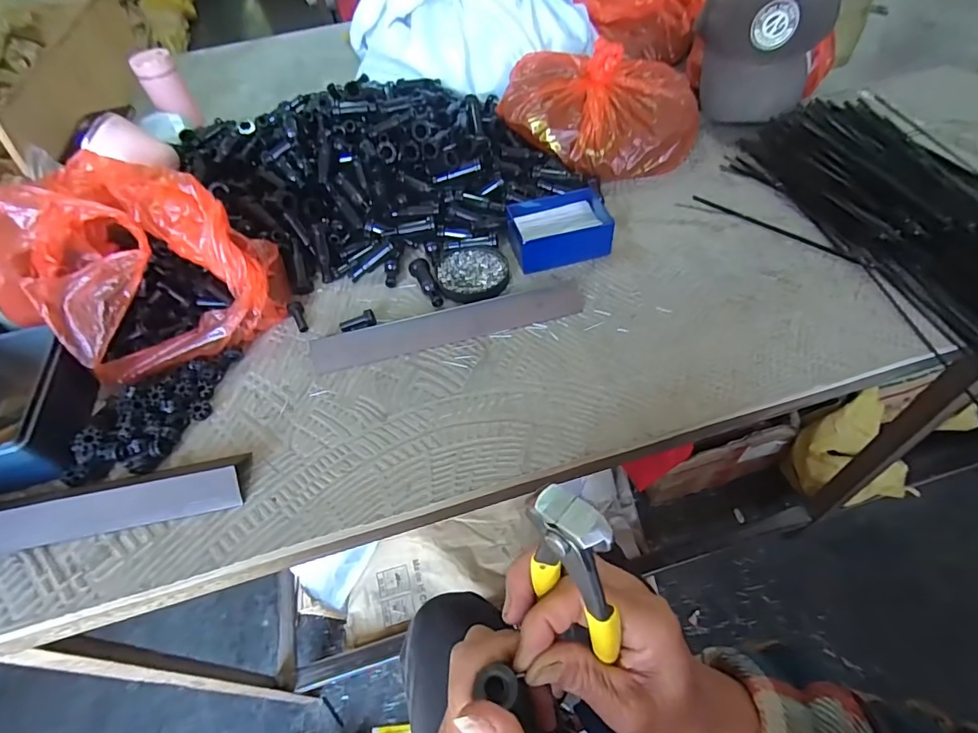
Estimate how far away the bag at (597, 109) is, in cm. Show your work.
Edges: (497, 109), (698, 109)
Physical size: about 27.4 cm
Size in pixels = 698 - 497 = 201 px
Focal length: about 480 px
Depth = focal length * physical size / size in pixels = 480 * 27.4 / 201 = 65.4 cm
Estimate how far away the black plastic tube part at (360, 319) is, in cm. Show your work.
Edges: (339, 327), (375, 316)
Physical size: about 4.1 cm
Size in pixels = sqrt((375 - 339)^2 + (327 - 316)^2) = 38 px
Depth = focal length * physical size / size in pixels = 480 * 4.1 / 38 = 51.8 cm
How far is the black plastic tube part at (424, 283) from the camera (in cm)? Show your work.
Edges: (415, 259), (437, 308)
Physical size: about 6.1 cm
Size in pixels = sqrt((437 - 415)^2 + (308 - 259)^2) = 54 px
Depth = focal length * physical size / size in pixels = 480 * 6.1 / 54 = 54.2 cm
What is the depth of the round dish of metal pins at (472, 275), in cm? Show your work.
Edges: (435, 275), (510, 275)
Physical size: about 8.8 cm
Size in pixels = 510 - 435 = 75 px
Depth = focal length * physical size / size in pixels = 480 * 8.8 / 75 = 56.3 cm
